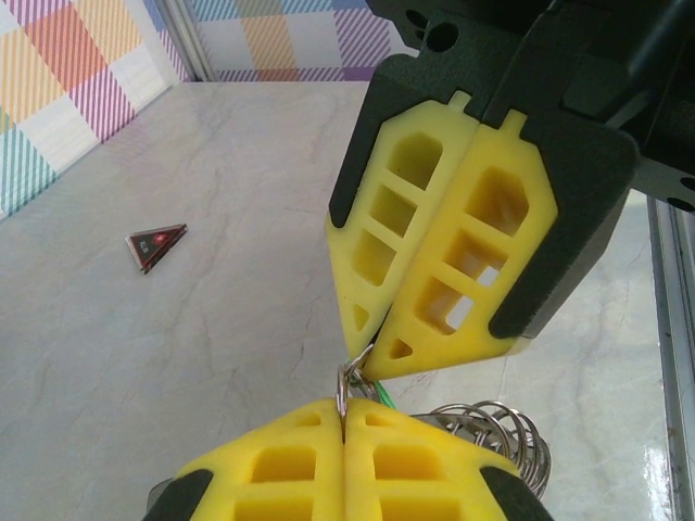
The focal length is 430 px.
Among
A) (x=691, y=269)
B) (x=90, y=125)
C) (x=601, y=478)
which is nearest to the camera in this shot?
(x=601, y=478)

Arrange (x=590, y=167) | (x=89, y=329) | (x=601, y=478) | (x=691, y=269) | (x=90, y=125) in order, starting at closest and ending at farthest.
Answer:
(x=590, y=167)
(x=601, y=478)
(x=691, y=269)
(x=89, y=329)
(x=90, y=125)

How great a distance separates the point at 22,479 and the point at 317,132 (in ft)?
1.486

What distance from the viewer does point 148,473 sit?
28.2 cm

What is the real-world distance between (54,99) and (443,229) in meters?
0.697

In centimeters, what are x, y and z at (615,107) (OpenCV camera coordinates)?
(4.1, -2.3, 6.4)

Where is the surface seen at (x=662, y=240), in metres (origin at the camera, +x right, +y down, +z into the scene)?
(0.258, -0.017, 0.338)

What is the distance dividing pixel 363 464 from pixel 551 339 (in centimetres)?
27.3

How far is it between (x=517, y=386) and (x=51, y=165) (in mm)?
653

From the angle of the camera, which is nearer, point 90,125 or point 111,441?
point 111,441

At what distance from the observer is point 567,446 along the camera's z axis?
9.75 inches

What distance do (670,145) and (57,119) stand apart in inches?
28.20

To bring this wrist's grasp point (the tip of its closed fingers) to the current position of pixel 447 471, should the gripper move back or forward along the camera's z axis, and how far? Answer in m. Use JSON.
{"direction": "back", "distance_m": 0.029}

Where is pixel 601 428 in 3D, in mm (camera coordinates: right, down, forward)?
(155, 99, 251)

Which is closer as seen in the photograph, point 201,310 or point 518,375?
point 518,375

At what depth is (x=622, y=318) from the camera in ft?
0.974

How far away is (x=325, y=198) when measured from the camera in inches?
17.82

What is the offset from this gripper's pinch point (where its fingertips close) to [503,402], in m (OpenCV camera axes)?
(0.103, 0.055, 0.180)

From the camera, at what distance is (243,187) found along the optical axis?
19.52 inches

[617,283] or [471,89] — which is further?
[617,283]

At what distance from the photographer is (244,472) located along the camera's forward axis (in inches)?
2.51

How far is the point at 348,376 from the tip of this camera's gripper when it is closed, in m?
0.011

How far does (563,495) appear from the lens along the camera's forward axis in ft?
0.759

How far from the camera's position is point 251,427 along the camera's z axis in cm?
29.1

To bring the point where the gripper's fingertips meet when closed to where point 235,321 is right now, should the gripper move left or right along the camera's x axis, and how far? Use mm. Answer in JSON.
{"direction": "left", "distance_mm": 90}

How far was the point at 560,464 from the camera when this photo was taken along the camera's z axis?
0.794ft
